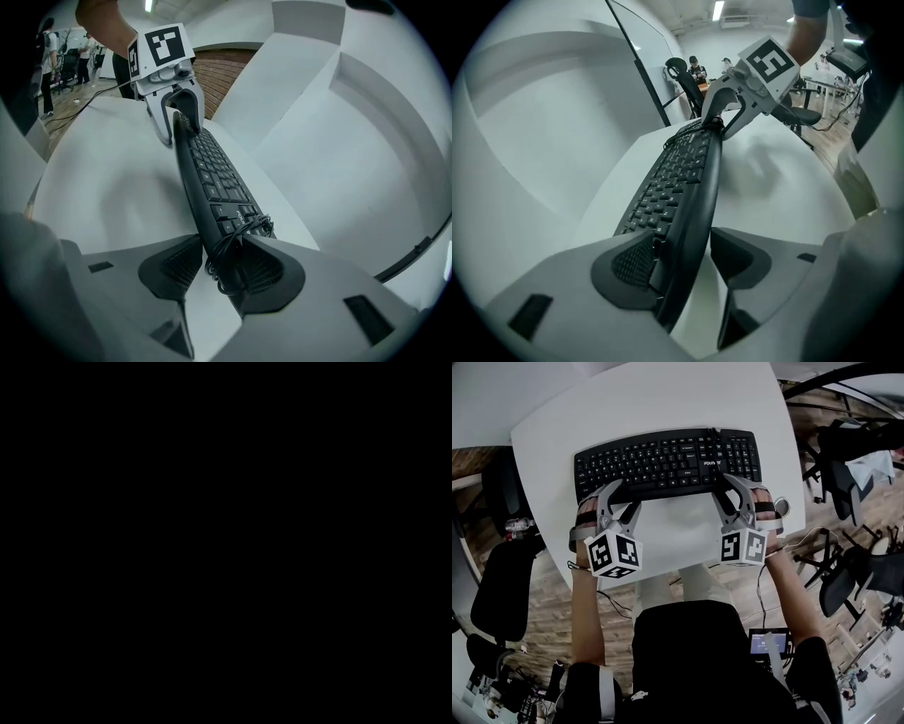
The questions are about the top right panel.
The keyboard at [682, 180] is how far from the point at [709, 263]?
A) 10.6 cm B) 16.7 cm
A
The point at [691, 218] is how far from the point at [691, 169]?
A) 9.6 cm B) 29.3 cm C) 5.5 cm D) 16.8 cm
C
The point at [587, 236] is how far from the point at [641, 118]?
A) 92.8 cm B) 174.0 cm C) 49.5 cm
A
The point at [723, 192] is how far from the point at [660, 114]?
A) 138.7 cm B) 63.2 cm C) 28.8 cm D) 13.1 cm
B
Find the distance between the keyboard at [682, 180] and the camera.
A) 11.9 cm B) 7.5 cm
A
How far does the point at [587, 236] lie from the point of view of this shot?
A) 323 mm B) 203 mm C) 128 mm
B
